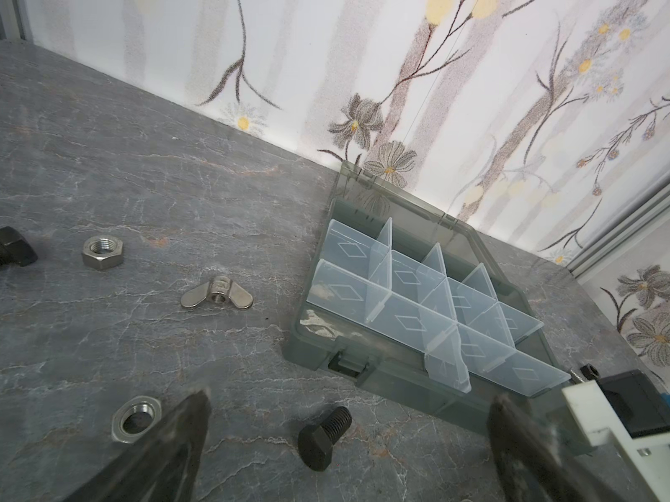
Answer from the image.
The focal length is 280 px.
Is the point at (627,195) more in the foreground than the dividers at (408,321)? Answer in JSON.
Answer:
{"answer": false}
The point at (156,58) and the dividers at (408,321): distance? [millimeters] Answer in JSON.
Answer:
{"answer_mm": 522}
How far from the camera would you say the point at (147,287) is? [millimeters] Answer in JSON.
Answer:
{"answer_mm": 234}
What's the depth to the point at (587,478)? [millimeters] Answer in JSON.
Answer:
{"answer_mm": 59}
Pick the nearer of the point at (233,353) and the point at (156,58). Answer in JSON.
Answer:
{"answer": "point at (233,353)"}
